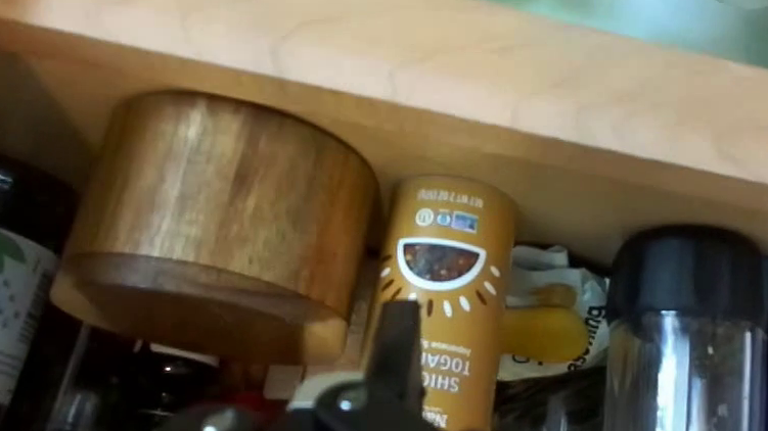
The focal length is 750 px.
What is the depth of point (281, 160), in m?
0.234
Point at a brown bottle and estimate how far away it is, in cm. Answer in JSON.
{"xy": [445, 326], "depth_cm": 25.1}
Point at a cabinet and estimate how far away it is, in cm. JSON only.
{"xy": [533, 64], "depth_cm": 22.7}
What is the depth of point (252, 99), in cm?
22.6
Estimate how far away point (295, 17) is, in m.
0.216
